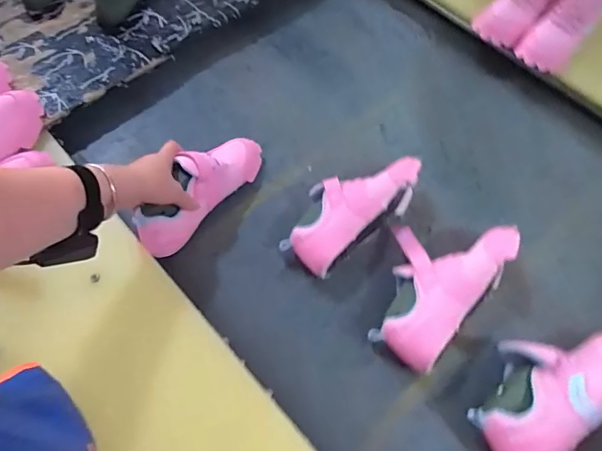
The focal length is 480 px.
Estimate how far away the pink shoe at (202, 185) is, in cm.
71.6
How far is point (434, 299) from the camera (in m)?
0.640
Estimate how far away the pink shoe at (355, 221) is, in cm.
73.3
